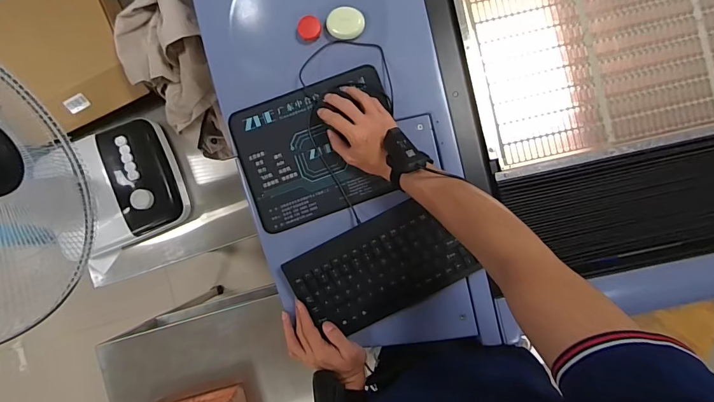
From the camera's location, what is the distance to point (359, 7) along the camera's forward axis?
2.030 feet

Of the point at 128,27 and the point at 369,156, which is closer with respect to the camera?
the point at 369,156

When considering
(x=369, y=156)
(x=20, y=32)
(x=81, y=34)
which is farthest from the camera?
(x=81, y=34)

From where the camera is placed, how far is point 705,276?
1.100 meters

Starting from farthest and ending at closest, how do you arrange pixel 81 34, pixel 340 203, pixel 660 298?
pixel 660 298, pixel 81 34, pixel 340 203

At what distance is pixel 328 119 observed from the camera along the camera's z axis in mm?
554

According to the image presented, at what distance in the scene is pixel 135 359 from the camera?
89.3cm

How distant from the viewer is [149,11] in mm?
803

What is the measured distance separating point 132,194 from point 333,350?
579 millimetres

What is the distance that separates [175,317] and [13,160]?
0.676 metres

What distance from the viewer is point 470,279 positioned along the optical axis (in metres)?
0.587

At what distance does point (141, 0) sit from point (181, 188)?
40.9 cm

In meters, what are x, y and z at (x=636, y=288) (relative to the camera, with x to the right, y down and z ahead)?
(0.983, 0.308, 1.309)

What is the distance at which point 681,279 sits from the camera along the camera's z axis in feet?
3.830

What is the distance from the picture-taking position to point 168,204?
86.0cm

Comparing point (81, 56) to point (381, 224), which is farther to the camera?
point (81, 56)

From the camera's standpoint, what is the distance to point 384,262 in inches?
22.57

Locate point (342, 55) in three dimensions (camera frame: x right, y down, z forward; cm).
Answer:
(-2.5, -24.0, 61.4)

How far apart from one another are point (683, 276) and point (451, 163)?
42.22 inches

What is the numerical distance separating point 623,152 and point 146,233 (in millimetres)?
962

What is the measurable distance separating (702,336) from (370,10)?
108.3cm

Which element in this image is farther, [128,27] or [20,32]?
[20,32]

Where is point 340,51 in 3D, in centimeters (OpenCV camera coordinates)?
(-2.7, -24.8, 61.8)
